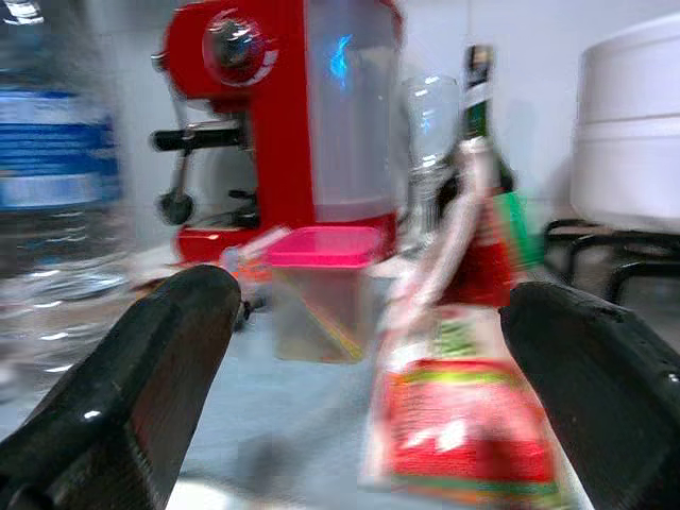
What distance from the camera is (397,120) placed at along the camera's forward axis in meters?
0.47

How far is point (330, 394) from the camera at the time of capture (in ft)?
0.65

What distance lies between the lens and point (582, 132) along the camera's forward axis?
0.39 m

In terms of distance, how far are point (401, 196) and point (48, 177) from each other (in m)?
0.37

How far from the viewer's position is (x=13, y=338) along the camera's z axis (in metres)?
0.19

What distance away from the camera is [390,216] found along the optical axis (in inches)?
18.55

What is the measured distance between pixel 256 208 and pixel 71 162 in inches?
11.25

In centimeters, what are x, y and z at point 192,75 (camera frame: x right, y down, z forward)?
(-15.0, -17.7, 43.5)

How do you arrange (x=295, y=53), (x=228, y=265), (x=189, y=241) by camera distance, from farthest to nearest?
(x=189, y=241), (x=295, y=53), (x=228, y=265)

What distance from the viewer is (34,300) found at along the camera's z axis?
0.18 metres

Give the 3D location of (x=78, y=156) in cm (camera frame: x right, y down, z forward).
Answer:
(-11.0, -3.9, 18.0)

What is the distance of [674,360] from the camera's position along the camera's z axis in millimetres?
63

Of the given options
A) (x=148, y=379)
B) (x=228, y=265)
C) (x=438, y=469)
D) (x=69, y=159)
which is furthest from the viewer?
(x=228, y=265)

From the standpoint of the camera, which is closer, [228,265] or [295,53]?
[228,265]

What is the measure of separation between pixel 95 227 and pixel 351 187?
0.883 feet

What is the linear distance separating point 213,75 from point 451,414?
0.41 meters

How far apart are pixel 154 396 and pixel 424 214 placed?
1.530 ft

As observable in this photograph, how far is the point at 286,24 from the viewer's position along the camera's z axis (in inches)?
15.61

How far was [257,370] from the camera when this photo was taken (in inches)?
8.60

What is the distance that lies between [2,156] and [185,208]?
361 mm

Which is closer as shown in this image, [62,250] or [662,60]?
[62,250]

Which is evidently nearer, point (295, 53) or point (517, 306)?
point (517, 306)

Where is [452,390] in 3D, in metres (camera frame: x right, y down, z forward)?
(0.035, 0.044, 0.134)
